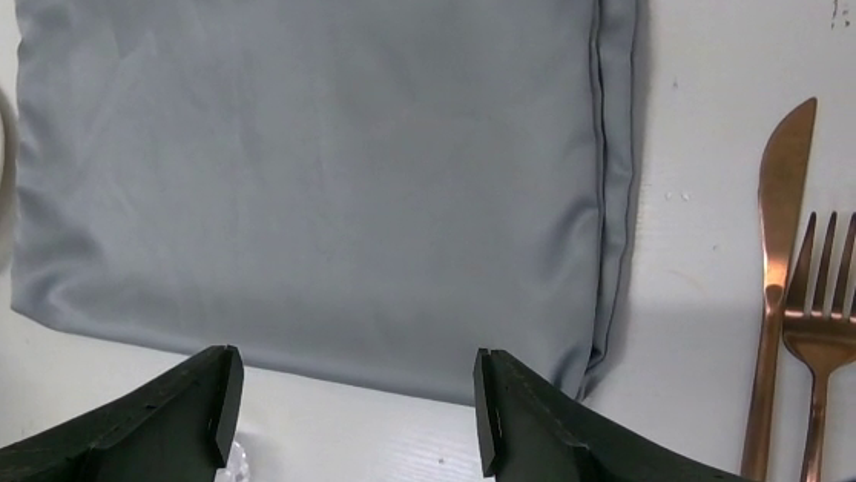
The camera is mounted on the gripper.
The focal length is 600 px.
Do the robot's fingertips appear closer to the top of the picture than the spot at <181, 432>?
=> yes
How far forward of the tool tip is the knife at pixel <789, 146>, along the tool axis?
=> about 10.8 centimeters
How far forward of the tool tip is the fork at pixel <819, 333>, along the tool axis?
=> about 5.1 centimeters
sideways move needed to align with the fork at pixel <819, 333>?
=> right: 17.3 centimeters
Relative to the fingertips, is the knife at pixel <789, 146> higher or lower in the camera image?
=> higher
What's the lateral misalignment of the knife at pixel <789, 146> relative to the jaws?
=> right: 16.3 centimeters
